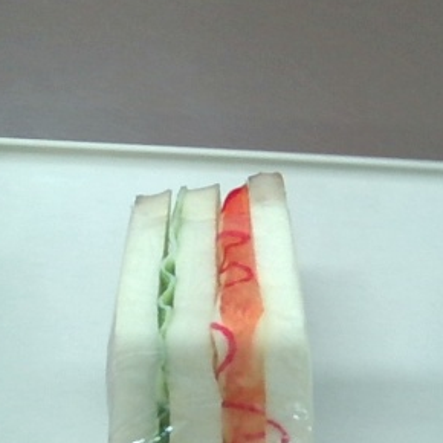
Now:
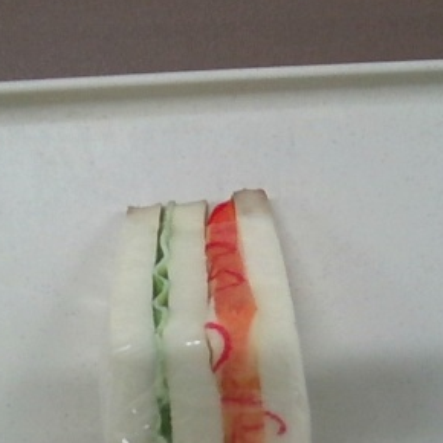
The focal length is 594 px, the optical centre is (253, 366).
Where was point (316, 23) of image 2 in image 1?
[397, 136]
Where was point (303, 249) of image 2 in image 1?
[370, 274]
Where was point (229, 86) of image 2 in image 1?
[340, 169]
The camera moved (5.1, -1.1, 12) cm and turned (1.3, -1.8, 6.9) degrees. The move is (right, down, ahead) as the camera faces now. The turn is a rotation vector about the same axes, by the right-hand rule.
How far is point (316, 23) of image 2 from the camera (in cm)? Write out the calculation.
Match in image 1: (397, 136)
Lens distortion: small
With the camera's turn undone = (397, 136) rotated by (-1.3, 1.8, -6.9) degrees = (388, 133)
Shift in y = 133 − 23 = 110 px
Pixels from centre = 133 − 366 = -233 px
Depth = (focal length × move down − pixels from centre × move ahead) ÷ shift = (594 × (-1.1) − (-233) × 12) ÷ 110 = (-653.4 − (-2796)) ÷ 110 = 2142.6 ÷ 110 = 19.5 cm
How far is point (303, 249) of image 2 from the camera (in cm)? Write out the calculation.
Match in image 1: (370, 274)
Lens distortion: small
With the camera's turn undone = (370, 274) rotated by (-1.3, 1.8, -6.9) degrees = (378, 273)
Shift in x = 378 − 303 = 75 px
Pixels from centre = 378 − 253 = 125 px
Depth = (focal length × move right − pixels from centre × move ahead) ÷ shift = (594 × 5.1 − 125 × 12) ÷ 75 = (3029.4 − 1500) ÷ 75 = 1529.4 ÷ 75 = 20.4 cm
